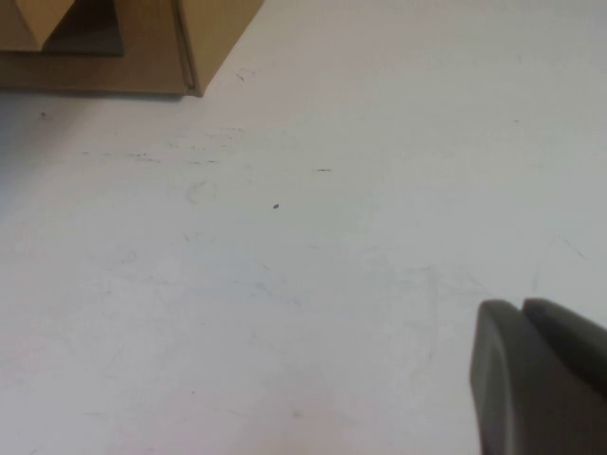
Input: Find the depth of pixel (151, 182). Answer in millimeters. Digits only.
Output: 376
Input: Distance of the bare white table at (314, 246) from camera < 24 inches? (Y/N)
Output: Y
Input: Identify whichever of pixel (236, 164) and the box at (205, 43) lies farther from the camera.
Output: box at (205, 43)
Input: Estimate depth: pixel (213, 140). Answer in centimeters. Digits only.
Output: 41.2
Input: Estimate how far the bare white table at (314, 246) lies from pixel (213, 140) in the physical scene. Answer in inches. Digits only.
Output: 5.3
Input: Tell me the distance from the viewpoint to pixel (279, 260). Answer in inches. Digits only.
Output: 12.4
